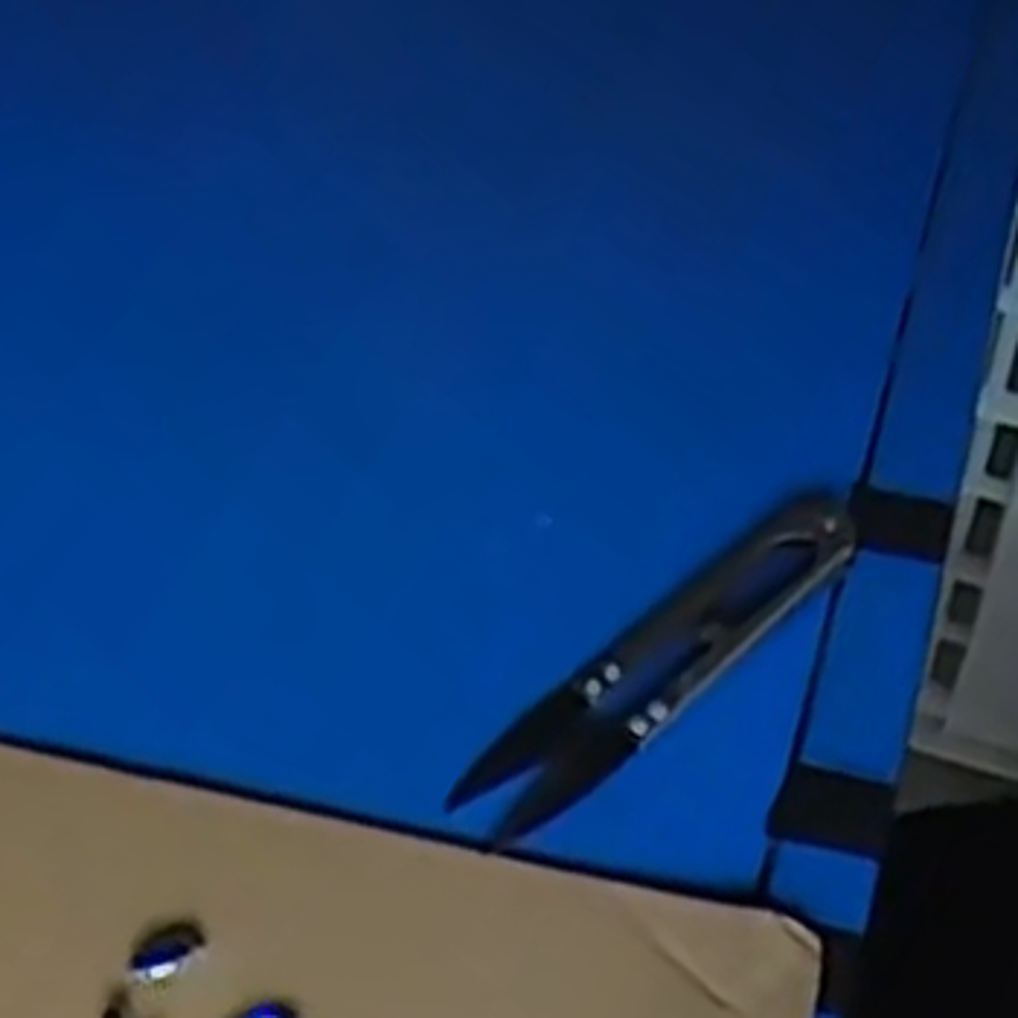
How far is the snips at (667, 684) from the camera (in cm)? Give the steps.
Opposite edges: (452, 811), (826, 492)
Actual span: about 10.2 cm
Span in the image = sqrt((826 - 452)^2 + (811 - 492)^2) = 492 px
Focal length: about 1910 px
Depth = focal length * actual span / span in the image = 1910 * 10.2 / 492 = 39.6 cm
